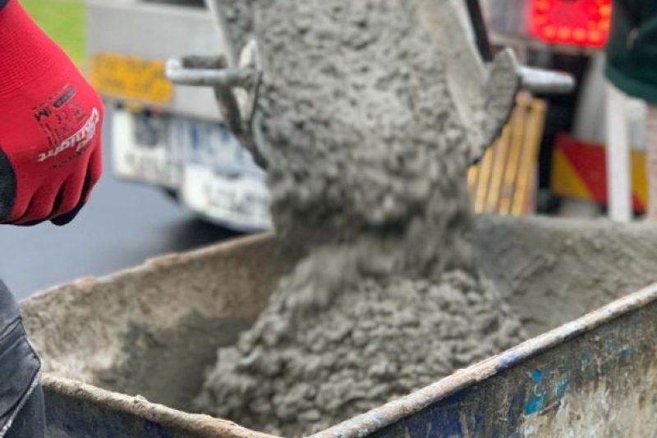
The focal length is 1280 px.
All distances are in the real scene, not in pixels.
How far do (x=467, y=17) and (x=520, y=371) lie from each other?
1486 mm

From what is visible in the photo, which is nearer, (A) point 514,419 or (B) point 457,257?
(A) point 514,419

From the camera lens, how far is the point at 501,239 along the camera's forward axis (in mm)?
3529

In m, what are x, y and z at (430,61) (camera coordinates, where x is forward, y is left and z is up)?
(3.45, -0.28, 0.42)

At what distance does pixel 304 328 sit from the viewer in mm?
3148

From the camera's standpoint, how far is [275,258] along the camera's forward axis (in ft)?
11.5

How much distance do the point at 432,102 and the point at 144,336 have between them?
0.96 metres

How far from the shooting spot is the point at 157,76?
5328 mm

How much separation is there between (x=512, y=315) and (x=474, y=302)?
168 mm

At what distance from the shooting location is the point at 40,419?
1997mm

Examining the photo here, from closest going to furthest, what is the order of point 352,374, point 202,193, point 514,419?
point 514,419 < point 352,374 < point 202,193

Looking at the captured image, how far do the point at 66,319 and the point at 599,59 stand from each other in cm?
294

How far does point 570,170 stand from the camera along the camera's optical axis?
17.4 ft

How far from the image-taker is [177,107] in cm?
533

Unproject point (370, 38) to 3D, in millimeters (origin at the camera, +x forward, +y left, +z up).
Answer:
(3443, -114, 485)

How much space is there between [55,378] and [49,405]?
0.06m

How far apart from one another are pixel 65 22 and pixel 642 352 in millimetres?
9986

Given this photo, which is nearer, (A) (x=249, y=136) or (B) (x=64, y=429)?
(B) (x=64, y=429)

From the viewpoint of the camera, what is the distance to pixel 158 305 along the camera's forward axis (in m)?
3.22

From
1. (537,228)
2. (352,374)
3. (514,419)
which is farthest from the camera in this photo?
(537,228)

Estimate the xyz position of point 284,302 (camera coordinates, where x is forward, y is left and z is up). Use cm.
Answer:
(323, 11, -21)

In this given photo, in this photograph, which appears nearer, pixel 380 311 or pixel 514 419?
pixel 514 419

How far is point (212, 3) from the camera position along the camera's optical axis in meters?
3.31
